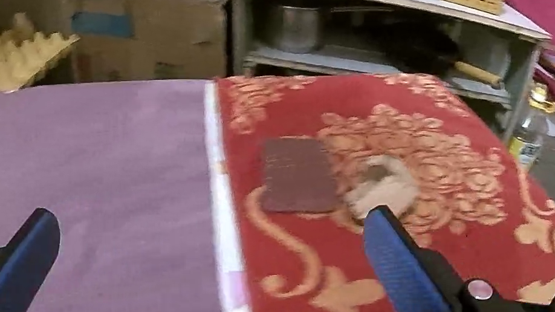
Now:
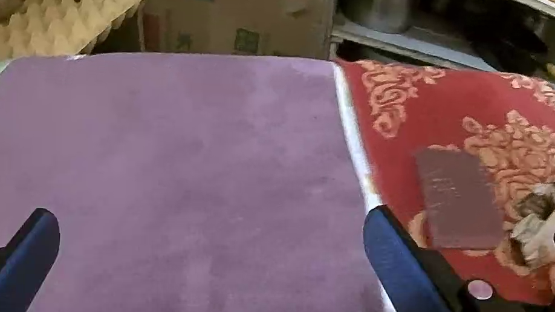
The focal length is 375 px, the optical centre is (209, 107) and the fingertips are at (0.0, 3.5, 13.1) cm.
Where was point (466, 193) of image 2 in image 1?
[303, 169]
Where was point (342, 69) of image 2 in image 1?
[215, 85]
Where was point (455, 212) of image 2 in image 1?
[289, 184]
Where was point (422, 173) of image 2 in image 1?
[265, 156]
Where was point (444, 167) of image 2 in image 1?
[287, 150]
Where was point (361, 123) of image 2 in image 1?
[223, 124]
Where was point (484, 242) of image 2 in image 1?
[318, 207]
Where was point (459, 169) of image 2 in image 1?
[300, 151]
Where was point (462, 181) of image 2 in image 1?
[301, 160]
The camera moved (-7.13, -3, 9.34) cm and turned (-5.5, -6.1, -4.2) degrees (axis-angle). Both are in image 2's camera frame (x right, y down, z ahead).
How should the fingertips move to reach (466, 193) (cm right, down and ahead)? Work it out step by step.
In image 1: (303, 169)
Lens distortion: too large to triangulate
Depth ≈ 21.3 cm
Right of the camera ≈ 18.1 cm
Down from the camera ≈ 6.1 cm
Offset = (right, down, depth) - fingertips = (18.1, 6.1, 21.3) - (0.0, 3.5, 13.1) = (18.1, 2.6, 8.2) cm
Between the fingers? no
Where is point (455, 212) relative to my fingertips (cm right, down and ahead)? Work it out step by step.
In image 1: (289, 184)
Lens distortion: too large to triangulate
Depth ≈ 20.2 cm
Right of the camera ≈ 16.4 cm
Down from the camera ≈ 7.0 cm
Offset = (right, down, depth) - fingertips = (16.4, 7.0, 20.2) - (0.0, 3.5, 13.1) = (16.4, 3.5, 7.1) cm
Between the fingers? no
